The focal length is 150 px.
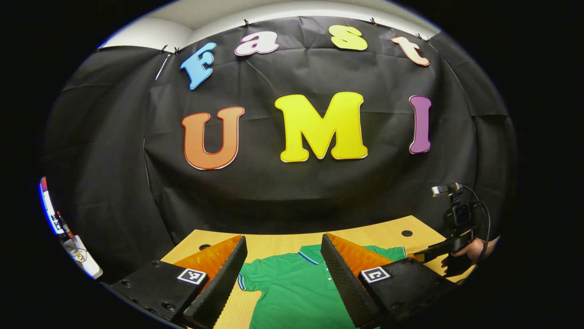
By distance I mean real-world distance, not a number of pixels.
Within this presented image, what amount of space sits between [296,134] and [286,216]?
1.191 feet

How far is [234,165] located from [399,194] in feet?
2.447

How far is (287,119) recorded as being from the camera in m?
0.492

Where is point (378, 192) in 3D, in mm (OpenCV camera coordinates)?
(382, 128, 552)

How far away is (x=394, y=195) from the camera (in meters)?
0.554

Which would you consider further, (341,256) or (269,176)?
(269,176)

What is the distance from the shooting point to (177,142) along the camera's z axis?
48.7 centimetres

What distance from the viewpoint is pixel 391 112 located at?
489mm

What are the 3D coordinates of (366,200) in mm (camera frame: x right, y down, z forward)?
(320, 168, 557)

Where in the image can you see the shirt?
(292, 288)

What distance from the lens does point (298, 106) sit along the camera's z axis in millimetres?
484

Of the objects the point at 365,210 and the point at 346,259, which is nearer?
the point at 346,259

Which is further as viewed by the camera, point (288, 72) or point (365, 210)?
point (365, 210)

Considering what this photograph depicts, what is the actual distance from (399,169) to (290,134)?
50.8cm

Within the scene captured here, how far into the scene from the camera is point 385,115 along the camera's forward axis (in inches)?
19.42

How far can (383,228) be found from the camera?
463 millimetres

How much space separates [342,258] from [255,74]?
0.644m

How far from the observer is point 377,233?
1.455 ft
